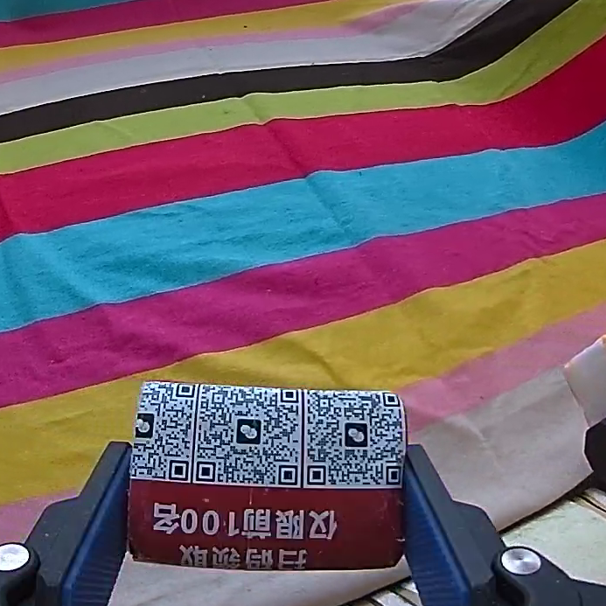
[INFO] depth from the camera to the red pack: 0.104 metres
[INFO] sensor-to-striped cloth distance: 0.306 metres
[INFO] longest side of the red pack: 0.056 metres
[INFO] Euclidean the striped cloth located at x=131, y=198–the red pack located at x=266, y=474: 0.238 metres
